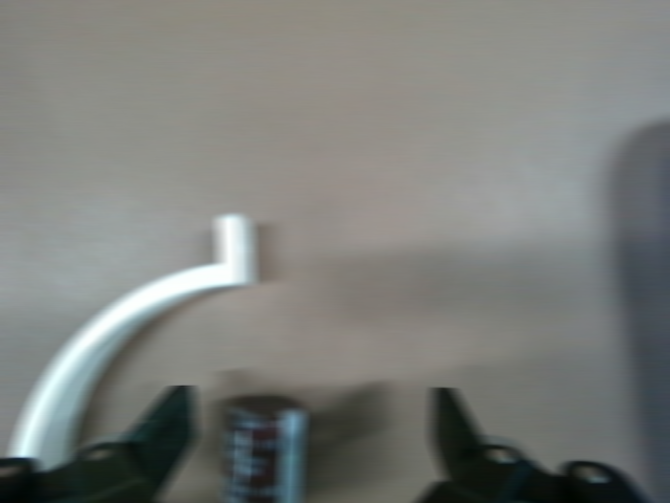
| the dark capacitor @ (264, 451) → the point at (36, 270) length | 4.8 in. |
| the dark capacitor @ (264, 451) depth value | 5.5 in. |
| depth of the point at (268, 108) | 6.9 in. |
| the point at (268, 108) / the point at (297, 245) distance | 2.4 in. |
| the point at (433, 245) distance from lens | 7.0 in. |
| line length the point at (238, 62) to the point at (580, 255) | 6.9 in. |
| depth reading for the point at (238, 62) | 6.9 in. |
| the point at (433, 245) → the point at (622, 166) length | 3.8 in. |
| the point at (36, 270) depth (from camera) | 6.6 in. |
